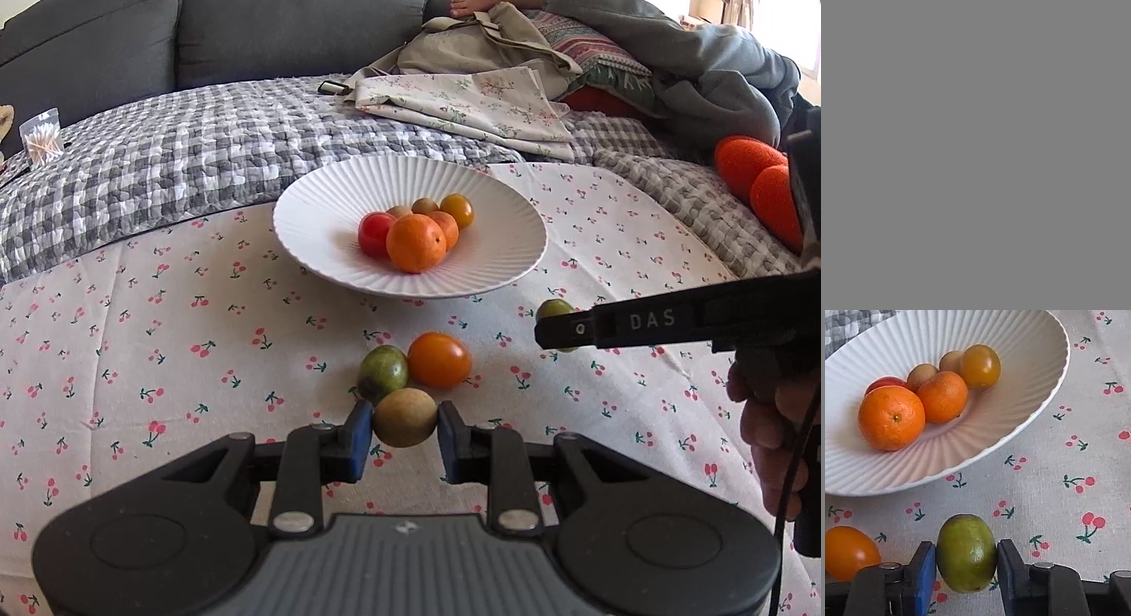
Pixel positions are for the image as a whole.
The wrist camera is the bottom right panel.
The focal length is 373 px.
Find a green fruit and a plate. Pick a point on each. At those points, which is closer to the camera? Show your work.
Green fruit: at (965, 553), depth ≈ 12.9 cm
Plate: at (848, 459), depth ≈ 23.6 cm
Compare the depths: 12.9 < 23.6
Closer to the camera: green fruit
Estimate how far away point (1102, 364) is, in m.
0.26
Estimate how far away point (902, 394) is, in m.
0.23
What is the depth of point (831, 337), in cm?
37.5
